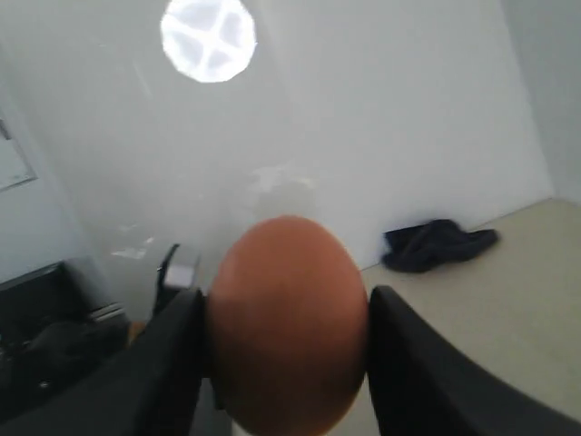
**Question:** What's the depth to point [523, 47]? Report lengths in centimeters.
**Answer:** Estimated at 81.7 cm.

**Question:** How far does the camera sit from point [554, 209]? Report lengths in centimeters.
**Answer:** Maybe 88.8 cm.

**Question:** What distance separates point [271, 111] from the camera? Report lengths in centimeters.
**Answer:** Maybe 78.1 cm.

